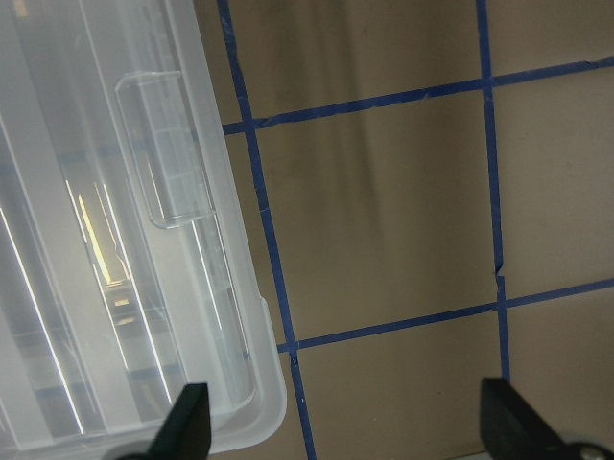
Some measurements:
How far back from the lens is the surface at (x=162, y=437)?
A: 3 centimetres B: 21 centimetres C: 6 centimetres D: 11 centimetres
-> D: 11 centimetres
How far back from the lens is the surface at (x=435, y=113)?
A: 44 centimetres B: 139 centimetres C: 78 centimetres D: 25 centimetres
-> A: 44 centimetres
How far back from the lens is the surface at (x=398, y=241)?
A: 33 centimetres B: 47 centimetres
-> B: 47 centimetres
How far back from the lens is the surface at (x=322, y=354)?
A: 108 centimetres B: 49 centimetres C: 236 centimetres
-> B: 49 centimetres
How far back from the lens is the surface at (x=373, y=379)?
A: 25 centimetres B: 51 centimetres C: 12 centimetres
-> B: 51 centimetres
